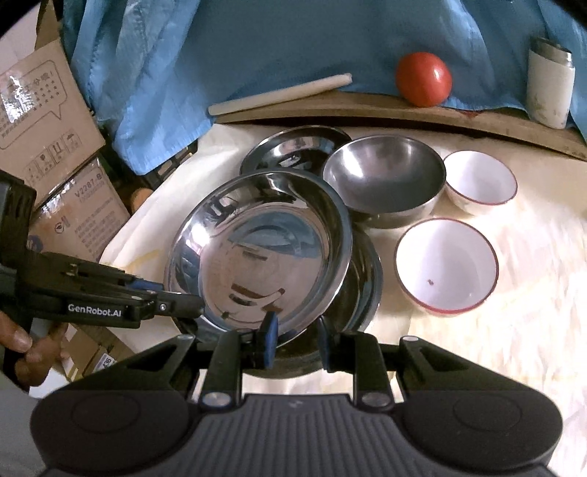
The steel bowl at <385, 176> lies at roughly 27 cm from the camera.
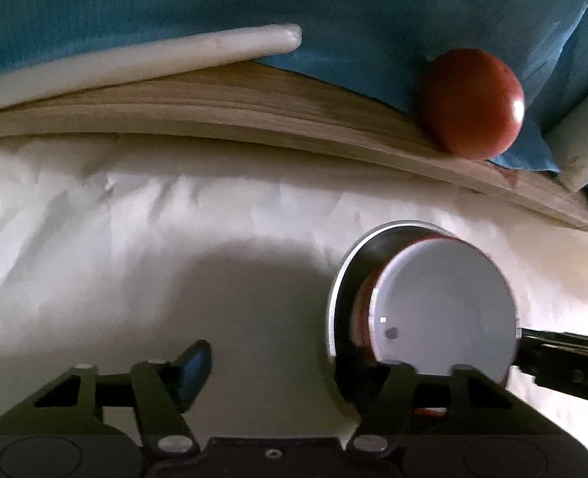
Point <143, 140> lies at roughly 20 cm from the camera.
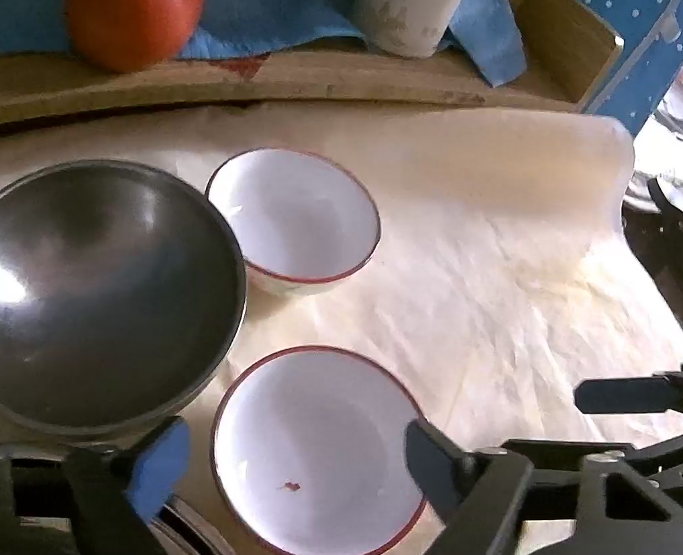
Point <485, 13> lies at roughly 34 cm from the camera.
